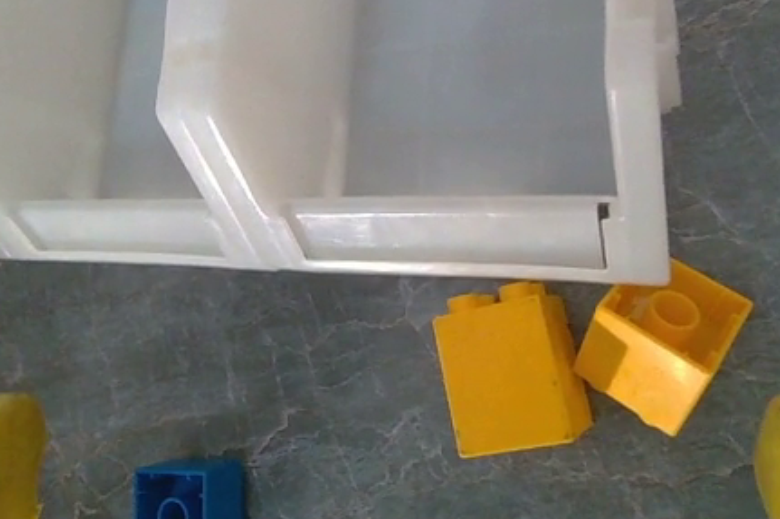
The arm's lateral step to align the jaws with the blue lego at pixel (189, 503) is 3 inches to the left.
In the wrist camera image, the vertical offset of the blue lego at pixel (189, 503) from the gripper's pointing line is 5 inches down.
The forward offset of the blue lego at pixel (189, 503) from the gripper's fingertips along the gripper's pointing direction is 4 inches.
